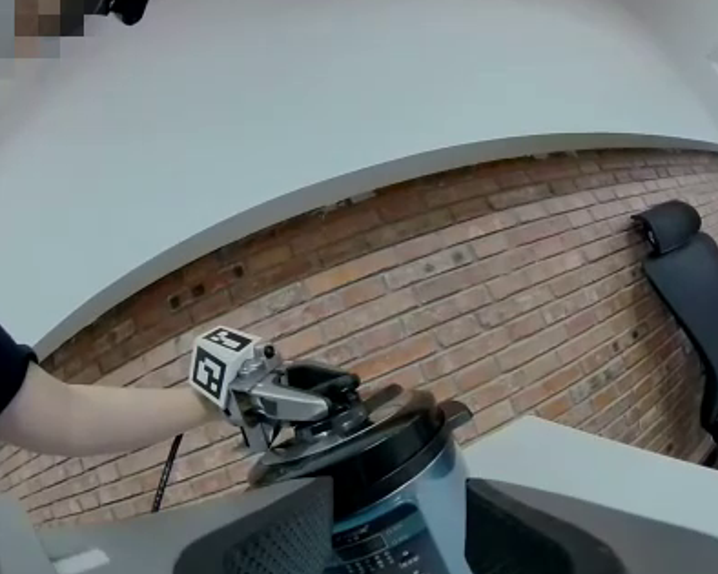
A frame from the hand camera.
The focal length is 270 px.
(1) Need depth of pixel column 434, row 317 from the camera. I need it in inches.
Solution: Pixel column 434, row 317 sits about 25.4 inches away.
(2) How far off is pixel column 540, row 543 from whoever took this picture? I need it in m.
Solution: It's roughly 0.046 meters from the lens.
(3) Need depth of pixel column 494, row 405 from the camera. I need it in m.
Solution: Roughly 0.583 meters from the viewpoint.
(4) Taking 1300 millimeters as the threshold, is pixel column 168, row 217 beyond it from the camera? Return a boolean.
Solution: False
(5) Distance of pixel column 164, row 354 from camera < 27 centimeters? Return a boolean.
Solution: False
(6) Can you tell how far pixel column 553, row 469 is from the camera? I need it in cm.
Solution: Estimated at 31.9 centimeters.
